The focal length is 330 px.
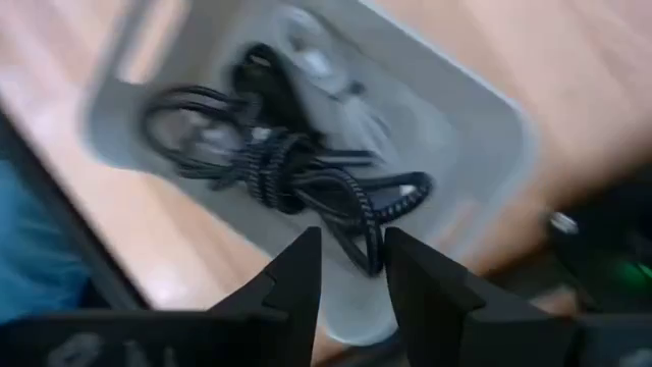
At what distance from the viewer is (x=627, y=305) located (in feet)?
0.619

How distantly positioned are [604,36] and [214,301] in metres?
0.324

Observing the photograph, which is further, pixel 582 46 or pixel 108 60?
pixel 582 46

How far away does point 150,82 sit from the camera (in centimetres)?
20.3

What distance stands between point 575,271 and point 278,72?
0.219m

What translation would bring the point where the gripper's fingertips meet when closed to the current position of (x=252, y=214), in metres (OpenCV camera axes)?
(-0.059, 0.002, 0.113)

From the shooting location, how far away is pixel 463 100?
0.694ft

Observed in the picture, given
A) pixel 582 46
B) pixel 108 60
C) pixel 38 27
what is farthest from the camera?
pixel 38 27

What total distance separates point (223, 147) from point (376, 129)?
4.07 inches

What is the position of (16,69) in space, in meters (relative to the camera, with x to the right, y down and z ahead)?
(-0.253, -0.093, 0.271)

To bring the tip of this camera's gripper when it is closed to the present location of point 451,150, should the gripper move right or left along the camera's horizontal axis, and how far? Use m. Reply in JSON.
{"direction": "right", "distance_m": 0.073}

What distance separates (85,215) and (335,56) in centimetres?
24.8

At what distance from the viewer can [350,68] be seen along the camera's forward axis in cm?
22.3

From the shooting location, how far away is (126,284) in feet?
0.938

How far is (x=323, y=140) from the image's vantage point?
0.755 ft

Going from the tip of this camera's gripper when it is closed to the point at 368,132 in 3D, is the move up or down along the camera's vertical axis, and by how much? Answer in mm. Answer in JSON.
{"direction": "up", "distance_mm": 53}

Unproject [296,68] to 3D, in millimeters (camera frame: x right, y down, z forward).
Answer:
(-19, -79, 229)

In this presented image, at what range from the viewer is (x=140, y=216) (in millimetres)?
273

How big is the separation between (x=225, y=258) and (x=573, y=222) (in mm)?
237

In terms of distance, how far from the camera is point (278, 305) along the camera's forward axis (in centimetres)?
5.8

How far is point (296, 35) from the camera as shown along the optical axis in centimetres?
22.6

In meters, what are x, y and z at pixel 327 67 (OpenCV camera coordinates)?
(0.002, -0.078, 0.225)

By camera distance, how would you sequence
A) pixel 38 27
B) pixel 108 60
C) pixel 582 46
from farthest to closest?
pixel 38 27 → pixel 582 46 → pixel 108 60

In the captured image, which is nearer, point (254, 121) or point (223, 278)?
point (254, 121)

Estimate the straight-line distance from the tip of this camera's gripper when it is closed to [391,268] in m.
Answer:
0.018

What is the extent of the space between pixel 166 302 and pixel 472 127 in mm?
276

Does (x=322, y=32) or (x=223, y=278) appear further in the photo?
(x=223, y=278)
